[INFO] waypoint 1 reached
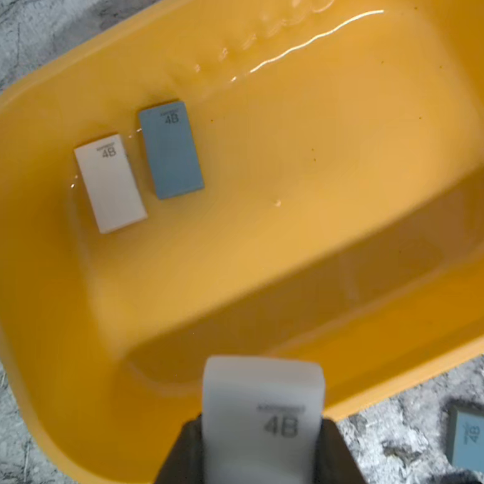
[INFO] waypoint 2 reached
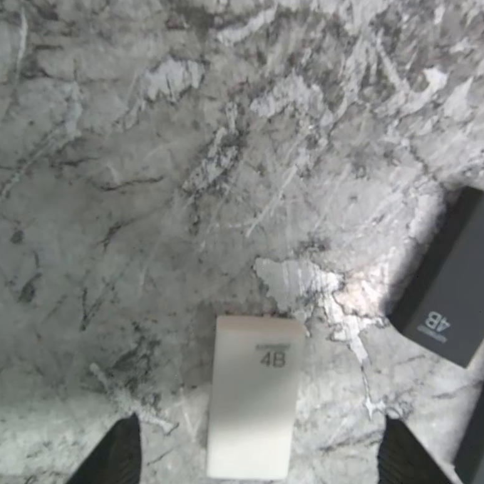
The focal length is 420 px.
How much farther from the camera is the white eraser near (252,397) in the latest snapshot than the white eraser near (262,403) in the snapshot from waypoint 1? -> 0.04 m
